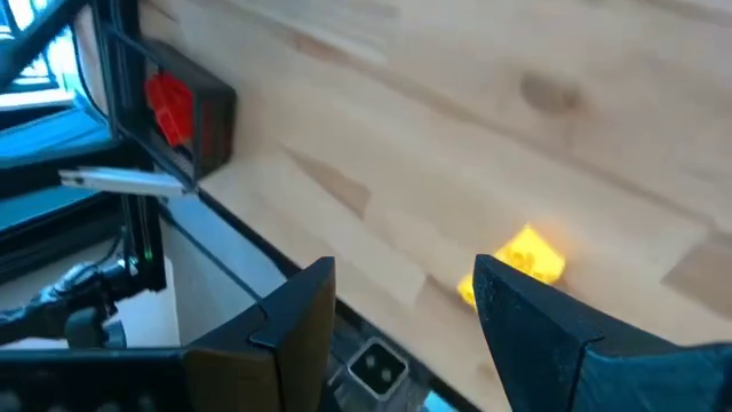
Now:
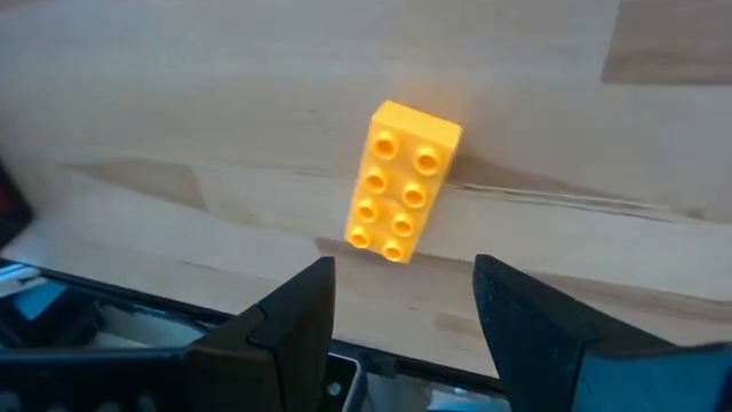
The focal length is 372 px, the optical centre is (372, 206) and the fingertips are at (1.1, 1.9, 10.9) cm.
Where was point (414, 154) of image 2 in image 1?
[532, 268]
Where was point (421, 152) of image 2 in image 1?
[537, 270]
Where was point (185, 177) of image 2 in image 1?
[362, 195]
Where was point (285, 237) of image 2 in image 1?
[407, 264]
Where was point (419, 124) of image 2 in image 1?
[542, 252]
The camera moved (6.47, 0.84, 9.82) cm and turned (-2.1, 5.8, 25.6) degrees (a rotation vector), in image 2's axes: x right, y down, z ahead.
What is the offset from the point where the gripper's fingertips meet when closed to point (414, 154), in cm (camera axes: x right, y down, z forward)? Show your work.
Match in image 1: (532, 268)
Lens distortion: small
With the camera's turn undone = (532, 268) rotated by (2.1, -5.8, -25.6) degrees = (497, 188)
Disparity in x = 497 - 414 = 83 px
Pixels from centre = 497 - 372 = 125 px
Depth = (focal length * move right - pixels from centre * move ahead) / disparity = (372 * 6.47 - 125 * 9.82) / 83 = (2406.84 - 1227.5) / 83 = 1179.34 / 83 = 14.2 cm
Right of the camera = (x - centre x) * depth / focal length = (414 - 372) * 14.2 / 372 = 1.6 cm
Down from the camera = (y - centre y) * depth / focal length = (154 - 206) * 14.2 / 372 = -2.0 cm
Offset = (right, down, depth) - fingertips = (1.6, -2.0, 14.2) - (1.1, 1.9, 10.9) = (0.5, -3.9, 3.3) cm
Between the fingers? no
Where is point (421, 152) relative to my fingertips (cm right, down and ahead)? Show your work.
Match in image 1: (537, 270)
Lens distortion: small
With the camera's turn undone = (537, 270) rotated by (2.1, -5.8, -25.6) degrees = (502, 188)
Disparity in x = 502 - 421 = 81 px
Pixels from centre = 502 - 372 = 130 px
Depth = (focal length * move right - pixels from centre * move ahead) / disparity = (372 * 6.47 - 130 * 9.82) / 81 = (2406.84 - 1276.6) / 81 = 1130.24 / 81 = 14.0 cm
Right of the camera = (x - centre x) * depth / focal length = (421 - 372) * 14.0 / 372 = 1.8 cm
Down from the camera = (y - centre y) * depth / focal length = (152 - 206) * 14.0 / 372 = -2.0 cm
Offset = (right, down, depth) - fingertips = (1.8, -2.0, 14.0) - (1.1, 1.9, 10.9) = (0.7, -3.9, 3.1) cm
Between the fingers? no
